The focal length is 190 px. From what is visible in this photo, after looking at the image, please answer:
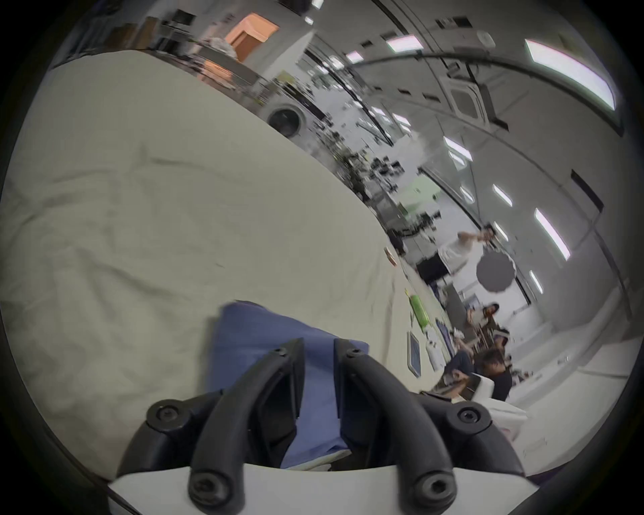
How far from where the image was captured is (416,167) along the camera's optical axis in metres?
6.639

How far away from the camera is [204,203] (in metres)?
0.241

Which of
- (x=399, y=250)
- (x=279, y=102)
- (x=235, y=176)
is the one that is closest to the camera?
(x=235, y=176)

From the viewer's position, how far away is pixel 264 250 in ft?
0.960

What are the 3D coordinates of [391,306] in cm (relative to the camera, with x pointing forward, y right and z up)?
(57.2, 22.0, -15.8)

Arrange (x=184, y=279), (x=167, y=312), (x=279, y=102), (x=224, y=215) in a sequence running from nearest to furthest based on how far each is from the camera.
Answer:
(x=167, y=312), (x=184, y=279), (x=224, y=215), (x=279, y=102)

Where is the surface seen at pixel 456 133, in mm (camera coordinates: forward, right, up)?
(5473, 5546, 5157)

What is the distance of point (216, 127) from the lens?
0.384 m

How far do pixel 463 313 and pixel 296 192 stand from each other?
3611mm

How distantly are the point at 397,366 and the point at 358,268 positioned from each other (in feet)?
0.960

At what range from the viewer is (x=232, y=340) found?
17.1 cm

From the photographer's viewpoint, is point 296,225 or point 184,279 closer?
point 184,279

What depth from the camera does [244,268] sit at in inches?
9.57

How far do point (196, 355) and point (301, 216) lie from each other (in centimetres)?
38.3

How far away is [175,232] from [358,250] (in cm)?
53.7

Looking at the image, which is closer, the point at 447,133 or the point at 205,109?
the point at 205,109

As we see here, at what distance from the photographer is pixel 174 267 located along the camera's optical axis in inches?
6.49

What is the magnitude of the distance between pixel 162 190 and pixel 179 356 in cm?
21.2

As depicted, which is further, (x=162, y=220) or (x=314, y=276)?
(x=314, y=276)

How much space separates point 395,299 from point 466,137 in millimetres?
9214

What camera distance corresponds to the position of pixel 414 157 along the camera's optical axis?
631.3 cm

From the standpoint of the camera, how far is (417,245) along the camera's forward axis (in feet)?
15.595

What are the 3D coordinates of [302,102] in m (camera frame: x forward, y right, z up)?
(1.512, -0.210, 1.592)
